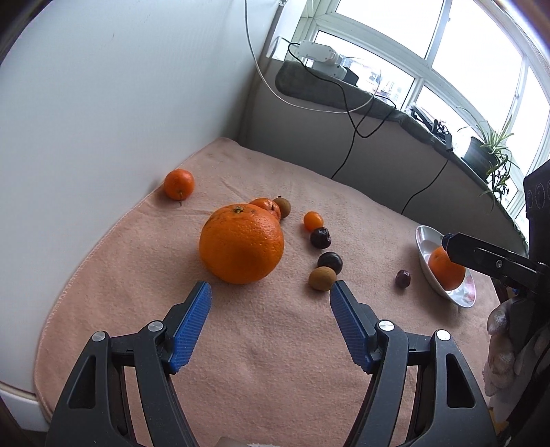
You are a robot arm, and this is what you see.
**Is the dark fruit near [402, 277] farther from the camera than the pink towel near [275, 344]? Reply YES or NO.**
YES

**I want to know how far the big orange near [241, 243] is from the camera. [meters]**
About 0.154 m.

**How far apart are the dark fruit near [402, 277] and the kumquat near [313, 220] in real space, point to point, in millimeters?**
About 143 mm, straight-line.

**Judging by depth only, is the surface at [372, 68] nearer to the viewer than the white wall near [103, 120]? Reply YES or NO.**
NO

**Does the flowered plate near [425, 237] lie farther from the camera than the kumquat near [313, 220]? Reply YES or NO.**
YES

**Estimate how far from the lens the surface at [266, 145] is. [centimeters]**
51.8 cm.

